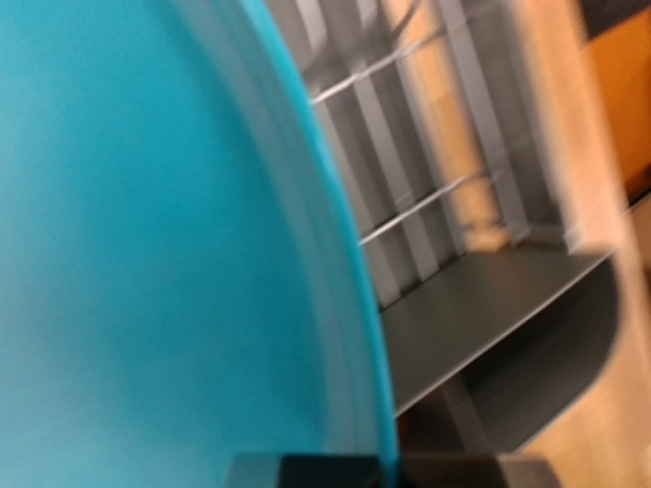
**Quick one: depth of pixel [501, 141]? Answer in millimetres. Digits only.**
353

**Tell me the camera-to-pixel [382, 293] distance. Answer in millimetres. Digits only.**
373

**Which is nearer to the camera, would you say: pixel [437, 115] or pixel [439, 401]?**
pixel [439, 401]

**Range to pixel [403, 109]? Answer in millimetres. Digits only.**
364

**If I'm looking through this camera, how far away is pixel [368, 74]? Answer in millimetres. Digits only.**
351

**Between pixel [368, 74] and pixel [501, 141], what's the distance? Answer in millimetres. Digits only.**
84

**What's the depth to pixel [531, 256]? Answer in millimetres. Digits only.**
343

